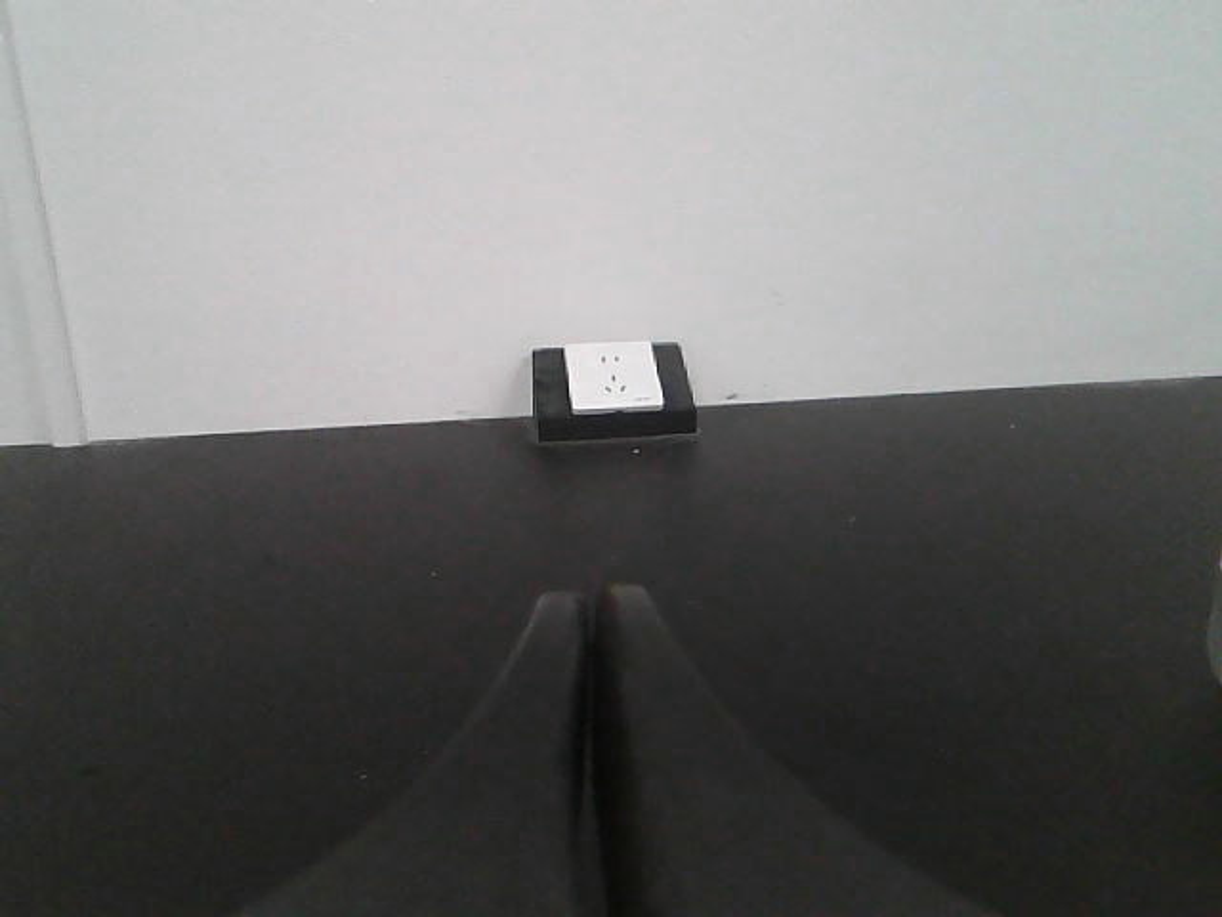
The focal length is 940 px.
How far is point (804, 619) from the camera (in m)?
0.537
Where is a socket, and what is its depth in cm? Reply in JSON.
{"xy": [611, 390], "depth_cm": 86.6}
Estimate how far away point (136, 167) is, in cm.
83.4
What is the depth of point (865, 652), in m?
0.503
